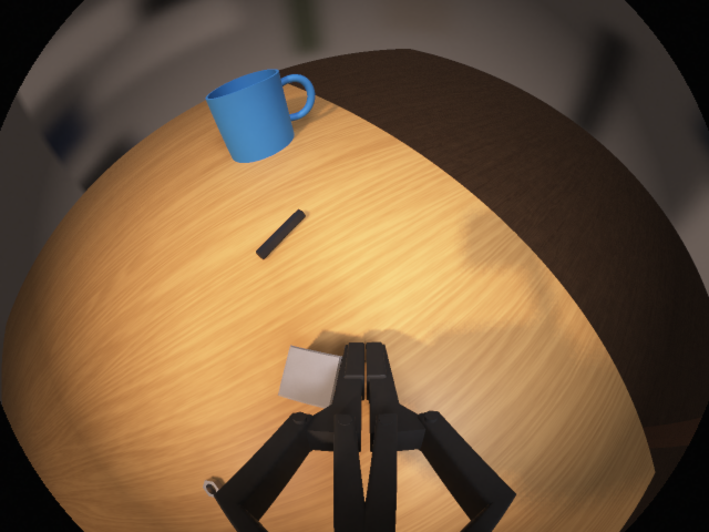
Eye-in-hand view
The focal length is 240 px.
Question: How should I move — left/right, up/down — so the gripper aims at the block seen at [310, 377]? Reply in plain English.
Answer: Just 2.6 centimetres to the left and 0.3 centimetres down.

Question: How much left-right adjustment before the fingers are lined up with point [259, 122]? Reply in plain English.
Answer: My estimate is 10.9 centimetres to the left.

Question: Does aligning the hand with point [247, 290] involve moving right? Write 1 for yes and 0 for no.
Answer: 0

